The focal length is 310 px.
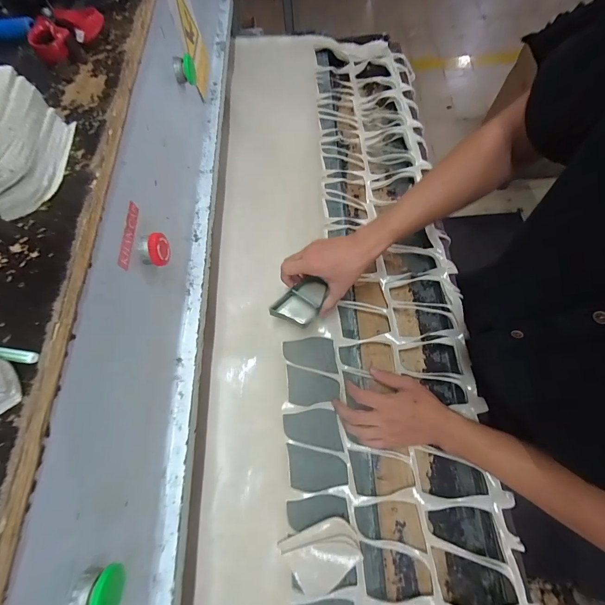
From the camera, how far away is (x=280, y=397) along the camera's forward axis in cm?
50.7

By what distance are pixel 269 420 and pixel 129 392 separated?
0.675ft

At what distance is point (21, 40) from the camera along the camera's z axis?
380 mm

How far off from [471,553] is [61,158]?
0.669m

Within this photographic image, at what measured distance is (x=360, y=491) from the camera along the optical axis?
467mm

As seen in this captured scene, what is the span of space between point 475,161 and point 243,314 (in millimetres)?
420

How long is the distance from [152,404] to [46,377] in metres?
0.203

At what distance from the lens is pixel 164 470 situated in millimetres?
389

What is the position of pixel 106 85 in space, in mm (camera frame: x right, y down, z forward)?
(-212, -235, 336)

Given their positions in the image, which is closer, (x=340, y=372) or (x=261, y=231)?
(x=340, y=372)

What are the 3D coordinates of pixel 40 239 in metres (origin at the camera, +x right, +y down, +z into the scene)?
(-0.225, -0.055, 0.268)

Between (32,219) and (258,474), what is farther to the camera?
(258,474)

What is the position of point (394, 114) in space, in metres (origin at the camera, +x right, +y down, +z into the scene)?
(0.205, -0.418, 0.691)

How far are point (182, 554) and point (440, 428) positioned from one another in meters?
0.357

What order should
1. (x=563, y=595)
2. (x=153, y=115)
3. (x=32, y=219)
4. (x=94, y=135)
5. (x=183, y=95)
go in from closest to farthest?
(x=32, y=219) < (x=94, y=135) < (x=153, y=115) < (x=183, y=95) < (x=563, y=595)

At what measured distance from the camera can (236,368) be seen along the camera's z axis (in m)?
0.525

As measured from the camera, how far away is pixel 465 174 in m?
0.411

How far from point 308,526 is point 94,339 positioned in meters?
0.392

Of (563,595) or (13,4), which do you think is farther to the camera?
(563,595)

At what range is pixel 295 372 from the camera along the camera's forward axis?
1.718ft

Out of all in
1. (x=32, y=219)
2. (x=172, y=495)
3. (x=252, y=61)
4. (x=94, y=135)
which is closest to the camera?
(x=32, y=219)

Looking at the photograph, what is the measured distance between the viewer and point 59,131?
30.7 centimetres

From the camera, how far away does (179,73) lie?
484mm
